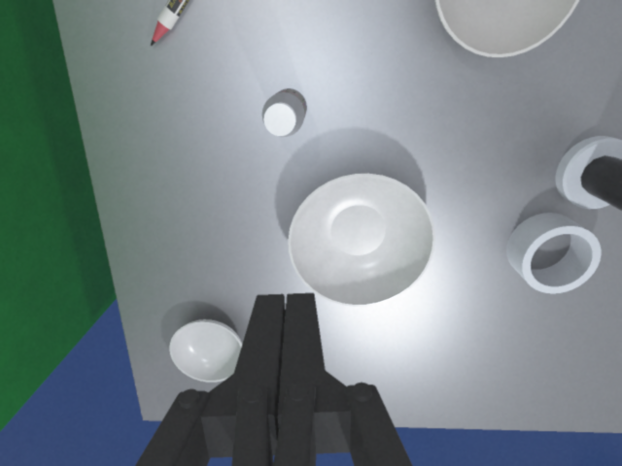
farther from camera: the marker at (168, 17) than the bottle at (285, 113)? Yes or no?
Yes

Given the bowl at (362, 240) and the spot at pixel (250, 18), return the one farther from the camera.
bowl at (362, 240)

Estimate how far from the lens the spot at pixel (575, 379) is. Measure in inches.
25.4

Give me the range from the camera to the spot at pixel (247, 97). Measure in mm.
490

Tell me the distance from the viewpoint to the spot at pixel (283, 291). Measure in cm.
59.7

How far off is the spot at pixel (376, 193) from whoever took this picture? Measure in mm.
523

